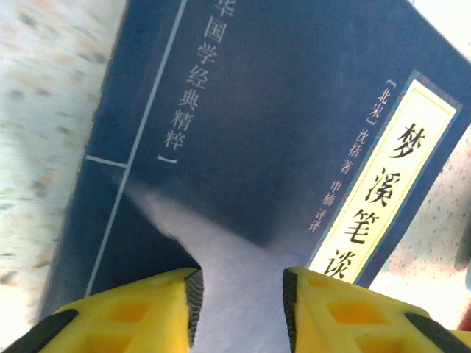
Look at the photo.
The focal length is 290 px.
- In a re-render with exponential distance fog, which would show stronger contrast, the dark navy book at pixel column 257, row 110 or the cream title label at pixel column 391, row 184?
- the dark navy book
- A curtain drawn sideways across the camera's view hides the cream title label at pixel column 391, row 184 sooner than the dark navy book at pixel column 257, row 110. Was it drawn from the left or right?
- right
- If the cream title label at pixel column 391, row 184 drifted to the right in the image, would it gain clearance from the dark navy book at pixel column 257, row 110?
- yes
- Switching sharp focus from the dark navy book at pixel column 257, row 110 to the cream title label at pixel column 391, row 184, should the focus distance move farther or nearer?
- farther
